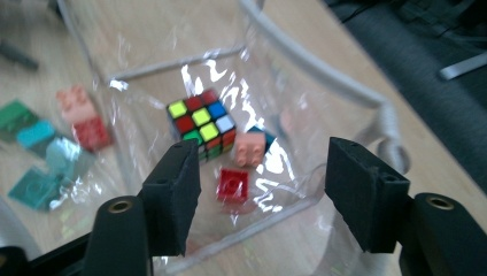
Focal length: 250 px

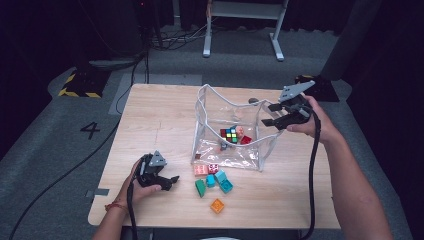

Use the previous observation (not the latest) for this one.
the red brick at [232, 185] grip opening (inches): 1.3
